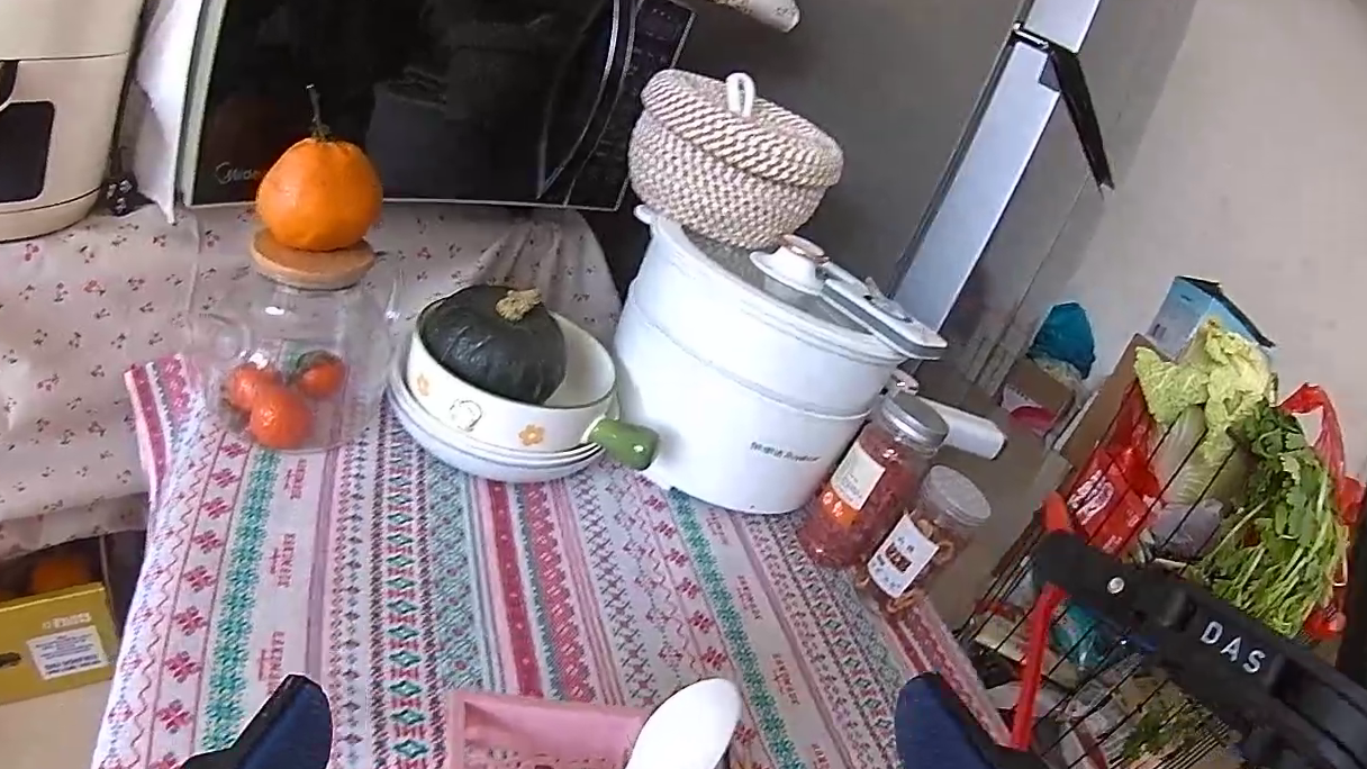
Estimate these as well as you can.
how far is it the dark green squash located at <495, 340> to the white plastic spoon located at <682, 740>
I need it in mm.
Best guess: 302 millimeters.
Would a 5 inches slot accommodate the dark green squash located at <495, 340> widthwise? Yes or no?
Yes.
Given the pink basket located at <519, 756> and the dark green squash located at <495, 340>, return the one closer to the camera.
Going with the pink basket.
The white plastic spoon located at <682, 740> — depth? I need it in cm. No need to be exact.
That's 22 centimeters.
